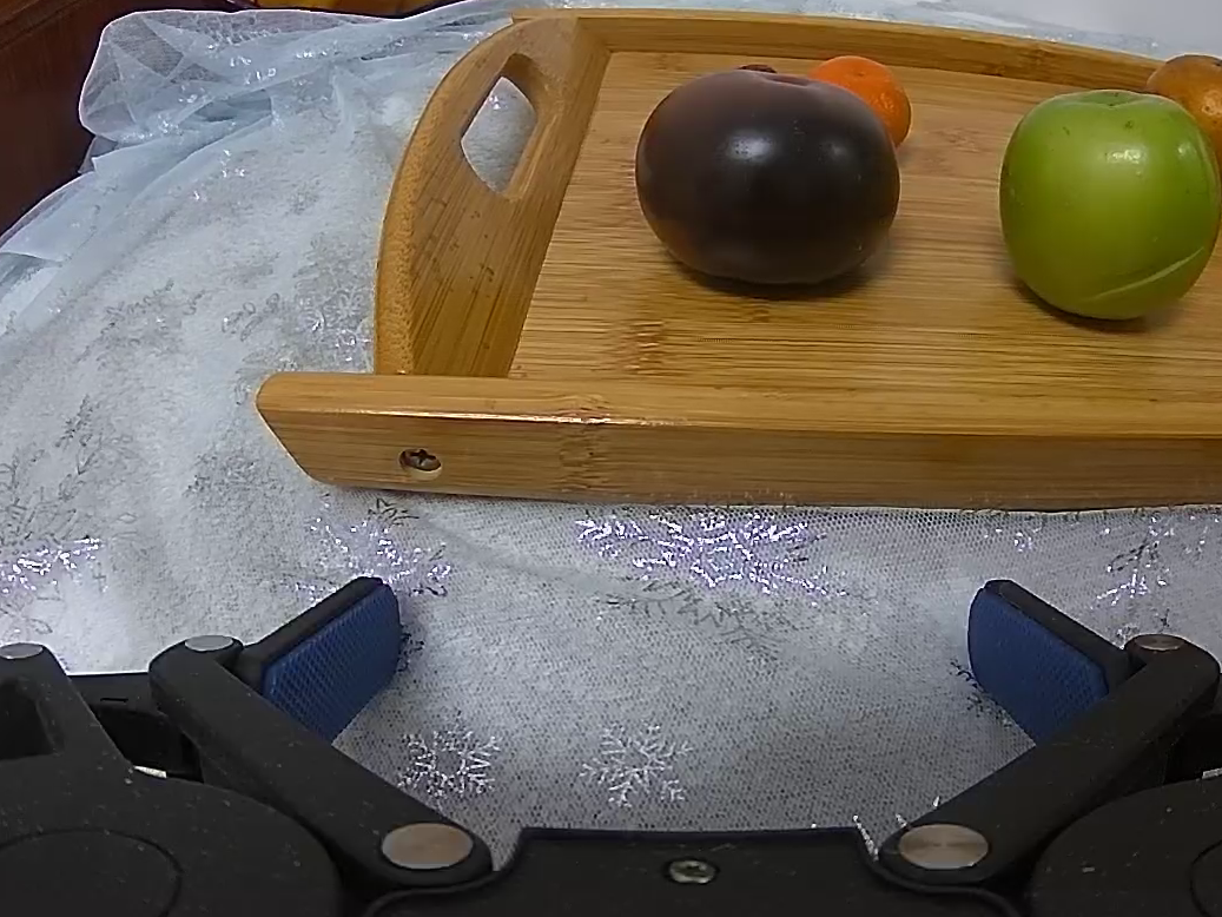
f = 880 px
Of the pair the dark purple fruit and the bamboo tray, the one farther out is the dark purple fruit.
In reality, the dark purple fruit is 0.065 m wide.
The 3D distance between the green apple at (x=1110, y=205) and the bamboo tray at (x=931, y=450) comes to 0.078 m.
